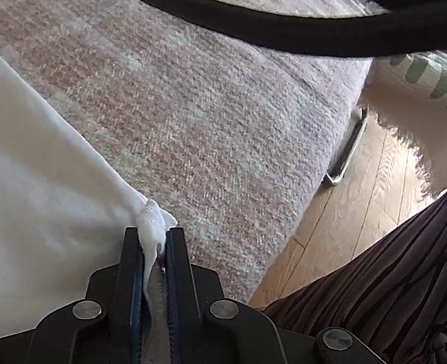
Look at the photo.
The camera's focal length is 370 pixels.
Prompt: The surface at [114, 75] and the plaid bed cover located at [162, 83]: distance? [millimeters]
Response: 26 mm

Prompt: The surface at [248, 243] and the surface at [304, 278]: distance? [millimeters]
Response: 542 mm

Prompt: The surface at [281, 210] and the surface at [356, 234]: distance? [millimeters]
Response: 677 mm

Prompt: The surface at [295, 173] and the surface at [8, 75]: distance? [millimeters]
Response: 148 mm

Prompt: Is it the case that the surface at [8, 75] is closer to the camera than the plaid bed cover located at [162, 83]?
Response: yes

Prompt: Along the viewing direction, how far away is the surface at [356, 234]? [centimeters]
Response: 78.4 cm

